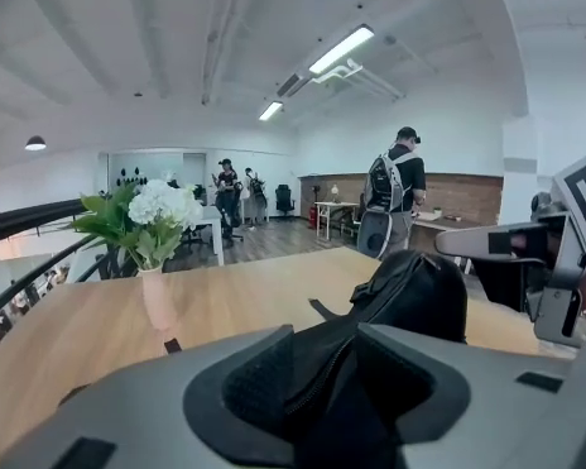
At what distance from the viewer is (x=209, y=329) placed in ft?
1.167

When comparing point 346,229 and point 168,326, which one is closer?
point 168,326

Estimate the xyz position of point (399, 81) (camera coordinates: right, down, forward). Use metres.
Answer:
(1.720, -2.658, 2.410)

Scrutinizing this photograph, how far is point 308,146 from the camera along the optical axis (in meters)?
4.994

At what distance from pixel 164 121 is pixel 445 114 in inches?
238.46

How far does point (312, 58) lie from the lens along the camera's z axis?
8.405 feet

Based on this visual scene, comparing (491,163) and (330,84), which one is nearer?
(491,163)

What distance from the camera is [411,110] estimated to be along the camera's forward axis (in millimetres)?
2384

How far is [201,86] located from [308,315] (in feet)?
17.612

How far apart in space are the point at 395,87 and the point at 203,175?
4851 mm

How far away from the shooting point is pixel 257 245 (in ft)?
11.372

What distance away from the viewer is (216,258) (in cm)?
276.0

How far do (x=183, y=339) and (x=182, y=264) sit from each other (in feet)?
8.386

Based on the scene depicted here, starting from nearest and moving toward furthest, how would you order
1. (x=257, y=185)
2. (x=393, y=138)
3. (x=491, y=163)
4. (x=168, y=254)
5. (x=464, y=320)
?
(x=464, y=320) < (x=168, y=254) < (x=491, y=163) < (x=393, y=138) < (x=257, y=185)

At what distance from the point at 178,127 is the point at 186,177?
1356 millimetres

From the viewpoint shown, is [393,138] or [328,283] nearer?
[328,283]

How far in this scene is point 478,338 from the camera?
0.246 metres

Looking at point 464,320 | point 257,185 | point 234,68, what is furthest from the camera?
point 257,185

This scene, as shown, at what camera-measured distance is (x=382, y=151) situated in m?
3.018

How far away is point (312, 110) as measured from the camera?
4.313 m

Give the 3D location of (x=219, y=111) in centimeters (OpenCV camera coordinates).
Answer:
(-212.5, -334.2, 469.4)

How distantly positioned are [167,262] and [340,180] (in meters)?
3.613

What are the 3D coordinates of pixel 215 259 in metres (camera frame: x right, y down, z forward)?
(-1.122, 0.359, 2.704)
